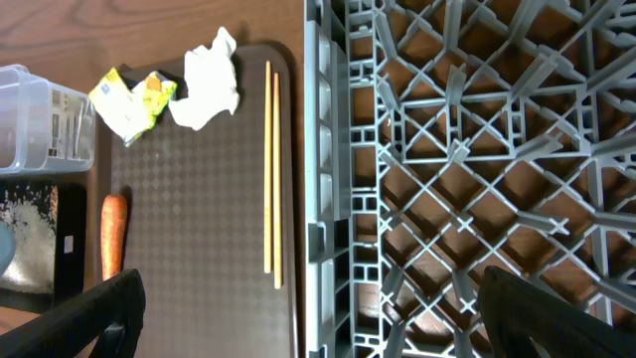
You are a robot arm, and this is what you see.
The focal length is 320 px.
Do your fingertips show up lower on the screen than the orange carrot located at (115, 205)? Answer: Yes.
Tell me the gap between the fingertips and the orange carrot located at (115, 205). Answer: Looks like 41.6 cm.
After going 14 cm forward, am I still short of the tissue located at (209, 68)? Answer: yes
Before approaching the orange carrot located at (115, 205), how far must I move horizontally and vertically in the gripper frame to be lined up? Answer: Shift 26.3 cm to the left and 13.6 cm down.
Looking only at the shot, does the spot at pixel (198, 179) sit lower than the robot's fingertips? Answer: No.
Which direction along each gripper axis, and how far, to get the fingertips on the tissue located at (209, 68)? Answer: In the end effector's own frame, reaching the tissue located at (209, 68) takes a move of 12.5 cm to the left, 3.2 cm up and 31.9 cm forward.
